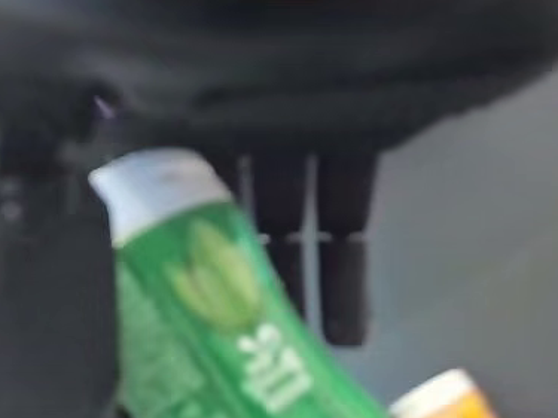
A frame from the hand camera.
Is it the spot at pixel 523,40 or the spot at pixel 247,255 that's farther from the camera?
The spot at pixel 247,255.
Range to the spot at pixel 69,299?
6.6 centimetres.
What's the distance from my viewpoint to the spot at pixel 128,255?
7.9 centimetres.
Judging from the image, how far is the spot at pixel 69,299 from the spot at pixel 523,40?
7.2 centimetres.
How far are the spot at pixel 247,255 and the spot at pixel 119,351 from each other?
2.8 centimetres.
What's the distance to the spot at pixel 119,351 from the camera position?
7.6 centimetres.
